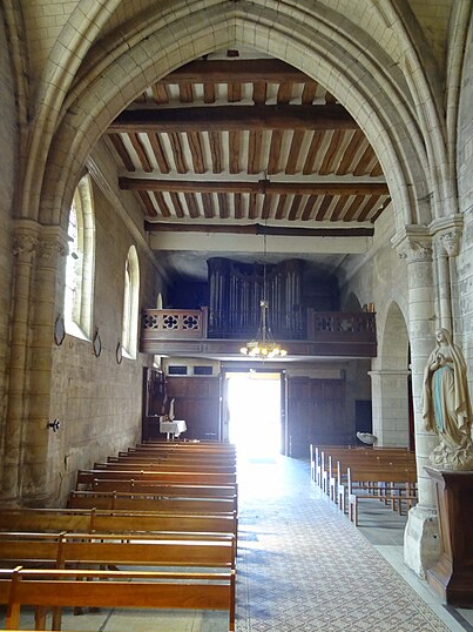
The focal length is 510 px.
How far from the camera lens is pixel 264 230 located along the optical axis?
12697mm

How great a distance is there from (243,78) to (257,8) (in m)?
1.04

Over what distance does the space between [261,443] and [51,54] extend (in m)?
15.9

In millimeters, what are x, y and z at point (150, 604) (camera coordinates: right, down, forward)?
(-436, 1465, 2559)

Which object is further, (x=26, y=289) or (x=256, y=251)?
(x=256, y=251)

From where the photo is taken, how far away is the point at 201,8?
603cm

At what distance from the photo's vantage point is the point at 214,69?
274 inches

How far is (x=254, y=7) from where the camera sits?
20.0ft

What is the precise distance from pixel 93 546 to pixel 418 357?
385 cm

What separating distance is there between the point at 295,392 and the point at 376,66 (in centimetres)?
1131

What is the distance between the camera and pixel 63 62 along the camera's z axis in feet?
17.8

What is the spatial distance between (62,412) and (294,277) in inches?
381

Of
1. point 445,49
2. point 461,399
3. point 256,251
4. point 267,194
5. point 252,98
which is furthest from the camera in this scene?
point 256,251

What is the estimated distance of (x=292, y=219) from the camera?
12.7m

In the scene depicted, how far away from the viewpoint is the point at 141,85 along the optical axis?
20.4 ft

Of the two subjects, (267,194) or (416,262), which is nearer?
(416,262)

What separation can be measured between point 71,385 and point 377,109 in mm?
5392

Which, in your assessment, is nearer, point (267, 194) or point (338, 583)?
point (338, 583)

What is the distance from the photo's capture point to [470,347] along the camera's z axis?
201 inches

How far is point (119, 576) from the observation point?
2869 millimetres

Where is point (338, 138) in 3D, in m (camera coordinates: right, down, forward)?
(1.76, -3.07, 8.75)

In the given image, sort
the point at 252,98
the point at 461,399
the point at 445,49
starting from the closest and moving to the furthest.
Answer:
the point at 461,399, the point at 445,49, the point at 252,98

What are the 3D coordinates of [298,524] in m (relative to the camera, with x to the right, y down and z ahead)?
(0.88, 2.94, 7.15)
